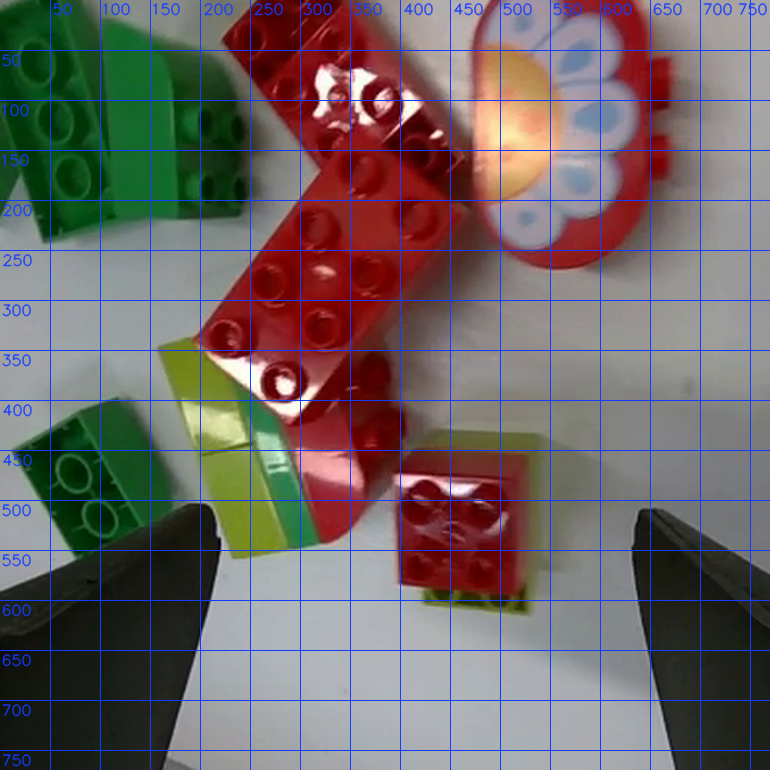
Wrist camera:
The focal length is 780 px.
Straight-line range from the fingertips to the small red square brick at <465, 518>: 4 centimetres.
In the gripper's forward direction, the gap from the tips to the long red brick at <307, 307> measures 6 centimetres.
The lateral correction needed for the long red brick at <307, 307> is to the left.
